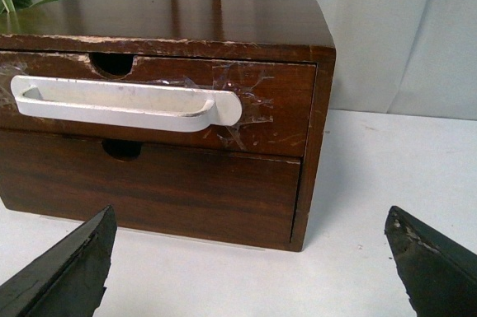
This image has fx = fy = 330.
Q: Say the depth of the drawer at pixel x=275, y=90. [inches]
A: It's 9.8 in away.
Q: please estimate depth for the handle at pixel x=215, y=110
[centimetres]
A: 26.0 cm or so.
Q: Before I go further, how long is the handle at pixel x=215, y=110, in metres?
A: Best guess, 0.187 m.
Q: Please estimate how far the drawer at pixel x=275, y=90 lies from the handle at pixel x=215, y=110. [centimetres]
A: Around 4.9 cm.
